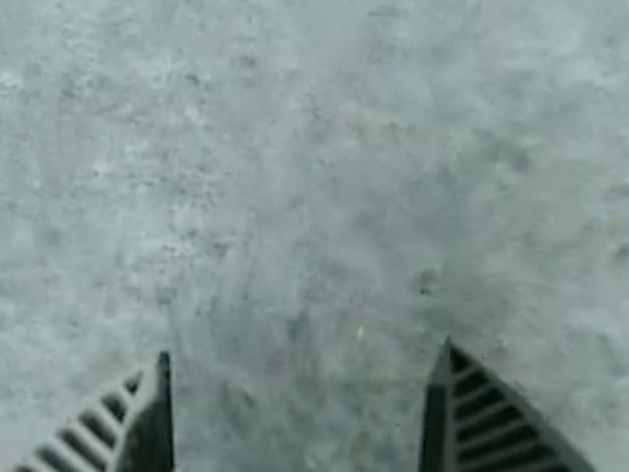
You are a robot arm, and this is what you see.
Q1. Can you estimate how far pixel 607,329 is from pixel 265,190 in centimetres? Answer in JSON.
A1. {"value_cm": 7.4}

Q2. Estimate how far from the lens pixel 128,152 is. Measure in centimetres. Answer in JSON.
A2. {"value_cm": 18.6}

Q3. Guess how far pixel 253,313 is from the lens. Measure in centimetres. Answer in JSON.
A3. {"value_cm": 18.3}

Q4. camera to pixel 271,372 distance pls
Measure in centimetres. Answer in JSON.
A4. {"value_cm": 18.0}

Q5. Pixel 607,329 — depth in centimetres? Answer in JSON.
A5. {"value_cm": 19.0}

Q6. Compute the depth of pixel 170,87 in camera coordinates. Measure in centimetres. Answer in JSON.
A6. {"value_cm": 19.1}

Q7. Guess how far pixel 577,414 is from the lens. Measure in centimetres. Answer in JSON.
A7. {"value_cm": 18.4}

